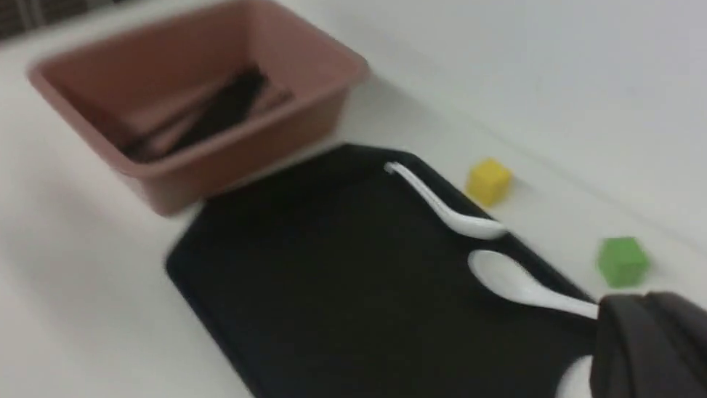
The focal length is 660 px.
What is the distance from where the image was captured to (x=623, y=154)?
70.7 cm

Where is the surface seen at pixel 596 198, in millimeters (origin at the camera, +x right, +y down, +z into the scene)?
(270, -1, 726)

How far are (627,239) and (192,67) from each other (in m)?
0.539

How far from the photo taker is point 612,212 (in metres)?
0.711

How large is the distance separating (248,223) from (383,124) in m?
0.232

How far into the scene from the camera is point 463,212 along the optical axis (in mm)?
679

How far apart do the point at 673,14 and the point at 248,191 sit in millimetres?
445

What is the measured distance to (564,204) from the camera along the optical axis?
0.716 meters

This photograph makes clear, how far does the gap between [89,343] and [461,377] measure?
0.314 m

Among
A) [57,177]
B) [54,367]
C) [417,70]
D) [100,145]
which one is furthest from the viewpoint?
[417,70]

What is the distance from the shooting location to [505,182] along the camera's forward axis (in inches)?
27.53

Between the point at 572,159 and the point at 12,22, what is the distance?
969 mm

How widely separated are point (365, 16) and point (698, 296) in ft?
1.743

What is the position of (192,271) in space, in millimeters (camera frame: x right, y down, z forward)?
(-149, 67, 620)

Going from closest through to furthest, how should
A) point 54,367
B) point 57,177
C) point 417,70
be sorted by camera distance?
1. point 54,367
2. point 57,177
3. point 417,70

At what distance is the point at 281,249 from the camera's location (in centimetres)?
64.4

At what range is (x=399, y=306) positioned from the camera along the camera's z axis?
60.1 cm

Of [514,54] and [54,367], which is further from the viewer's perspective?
[514,54]

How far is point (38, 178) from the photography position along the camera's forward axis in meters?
0.718

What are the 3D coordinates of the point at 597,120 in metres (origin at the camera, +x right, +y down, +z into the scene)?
(0.266, -0.086, 0.709)

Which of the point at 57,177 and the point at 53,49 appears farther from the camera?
the point at 53,49

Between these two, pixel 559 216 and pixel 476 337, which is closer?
pixel 476 337

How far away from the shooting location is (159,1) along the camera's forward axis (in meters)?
1.016
